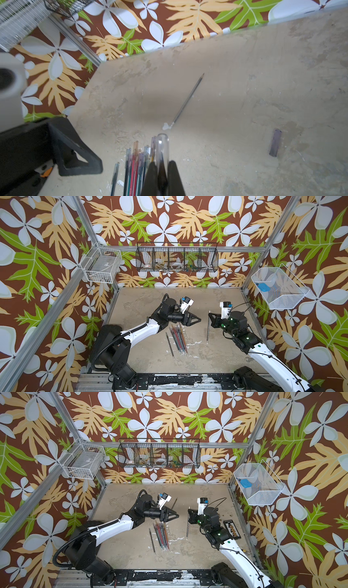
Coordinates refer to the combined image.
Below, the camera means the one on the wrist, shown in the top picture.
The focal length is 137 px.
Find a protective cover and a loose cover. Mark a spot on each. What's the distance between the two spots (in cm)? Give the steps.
Protective cover: at (162, 146), depth ≈ 9.0 cm
Loose cover: at (275, 143), depth ≈ 25.3 cm
Offset across the image ≈ 21.8 cm
Depth offset = 25.3 - 9.0 = 16.3 cm
Straight-line distance = √(offset across the image² + depth offset²) = √(21.8² + 16.3²) = 27.2 cm
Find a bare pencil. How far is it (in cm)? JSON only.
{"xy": [187, 99], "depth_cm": 39.3}
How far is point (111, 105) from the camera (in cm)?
55.6
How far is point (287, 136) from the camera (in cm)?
25.0
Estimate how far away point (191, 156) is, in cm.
30.9
